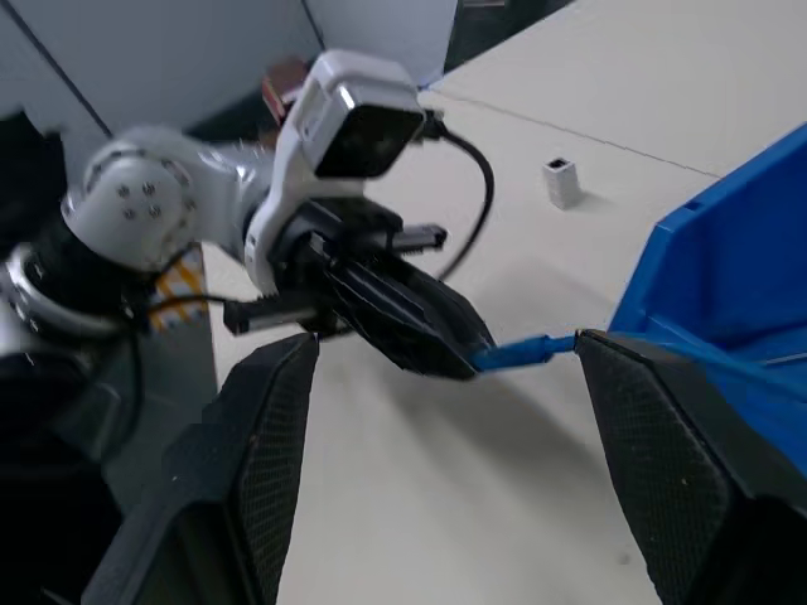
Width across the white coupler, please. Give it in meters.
0.024 m
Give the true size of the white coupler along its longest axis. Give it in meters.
0.041 m
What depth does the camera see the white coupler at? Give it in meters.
0.374 m
